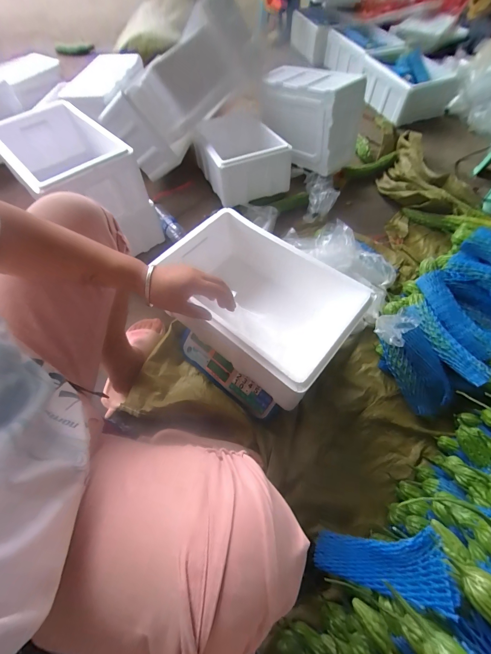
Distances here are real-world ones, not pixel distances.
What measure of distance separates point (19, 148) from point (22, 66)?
58.3 cm

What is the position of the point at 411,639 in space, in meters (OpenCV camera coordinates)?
(0.192, 0.360, 0.318)

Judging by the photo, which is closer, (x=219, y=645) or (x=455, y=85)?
(x=219, y=645)

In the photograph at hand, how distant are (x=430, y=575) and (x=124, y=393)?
0.639m

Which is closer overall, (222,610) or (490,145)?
(222,610)

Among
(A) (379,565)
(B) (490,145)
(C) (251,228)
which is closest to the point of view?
(A) (379,565)

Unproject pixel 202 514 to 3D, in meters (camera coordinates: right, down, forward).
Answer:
(-0.035, 0.151, 0.223)

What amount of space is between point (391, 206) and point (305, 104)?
0.465m

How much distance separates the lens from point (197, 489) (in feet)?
0.794

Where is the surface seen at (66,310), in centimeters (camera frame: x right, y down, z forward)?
(-28.1, -2.6, 43.2)

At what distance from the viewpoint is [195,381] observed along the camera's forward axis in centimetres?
70.2

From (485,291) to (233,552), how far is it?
2.677ft

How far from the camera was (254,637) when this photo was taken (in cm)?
21.0

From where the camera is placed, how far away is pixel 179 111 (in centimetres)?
85.9

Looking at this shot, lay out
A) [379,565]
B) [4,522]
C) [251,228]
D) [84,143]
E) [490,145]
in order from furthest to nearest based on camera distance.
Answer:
[490,145]
[84,143]
[251,228]
[379,565]
[4,522]

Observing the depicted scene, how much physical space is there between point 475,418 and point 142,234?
40.15 inches

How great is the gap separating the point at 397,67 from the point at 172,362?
1.861 metres

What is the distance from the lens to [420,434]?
0.650 m

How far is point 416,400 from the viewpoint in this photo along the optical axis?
25.69 inches

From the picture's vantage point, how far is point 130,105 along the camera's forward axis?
2.840 ft

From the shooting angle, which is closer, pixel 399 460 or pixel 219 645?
pixel 219 645

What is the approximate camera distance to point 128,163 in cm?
71.8

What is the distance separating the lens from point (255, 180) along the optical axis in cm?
102.0
